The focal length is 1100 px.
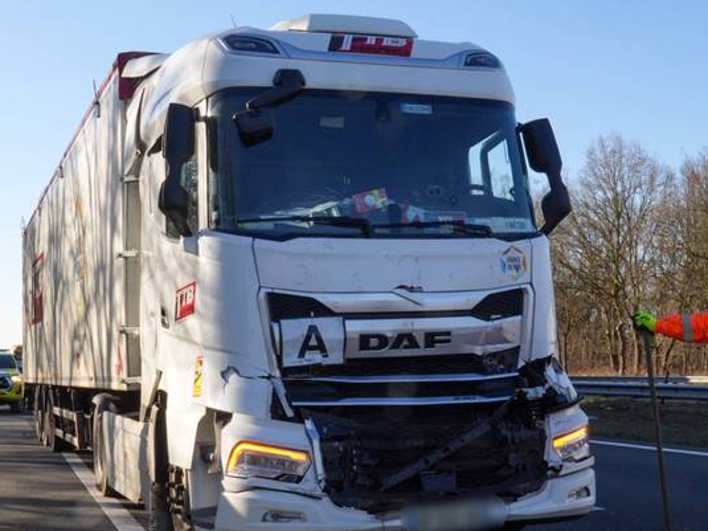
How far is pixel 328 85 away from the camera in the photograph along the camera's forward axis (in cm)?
657

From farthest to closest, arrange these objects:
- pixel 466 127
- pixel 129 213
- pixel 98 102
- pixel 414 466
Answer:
pixel 98 102 → pixel 129 213 → pixel 466 127 → pixel 414 466

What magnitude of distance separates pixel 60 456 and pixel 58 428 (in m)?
0.54

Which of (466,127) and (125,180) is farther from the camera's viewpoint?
(125,180)

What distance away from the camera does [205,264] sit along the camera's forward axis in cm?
615

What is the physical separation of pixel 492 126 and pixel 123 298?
329 centimetres

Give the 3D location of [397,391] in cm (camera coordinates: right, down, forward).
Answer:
(24, 68, 593)

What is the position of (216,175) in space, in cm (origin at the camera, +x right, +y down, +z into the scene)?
(-78, -51, 622)

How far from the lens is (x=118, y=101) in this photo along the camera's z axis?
29.5 ft

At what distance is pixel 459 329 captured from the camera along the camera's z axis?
604 centimetres

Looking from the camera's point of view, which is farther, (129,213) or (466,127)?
(129,213)

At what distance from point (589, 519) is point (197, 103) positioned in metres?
4.41

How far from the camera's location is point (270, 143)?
6315 millimetres

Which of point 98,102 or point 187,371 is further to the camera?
point 98,102

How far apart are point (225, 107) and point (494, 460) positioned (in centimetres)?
250

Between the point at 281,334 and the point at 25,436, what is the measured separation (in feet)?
50.2

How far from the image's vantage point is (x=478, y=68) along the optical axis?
6.93m

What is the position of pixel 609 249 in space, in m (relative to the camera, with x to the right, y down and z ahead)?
(10.54, -0.66, 45.42)

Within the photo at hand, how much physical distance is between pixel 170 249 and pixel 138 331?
56.7 inches

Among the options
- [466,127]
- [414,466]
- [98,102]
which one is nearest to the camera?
[414,466]

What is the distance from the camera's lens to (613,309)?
4576 centimetres

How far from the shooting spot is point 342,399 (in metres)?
5.84

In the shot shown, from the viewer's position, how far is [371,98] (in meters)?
6.64
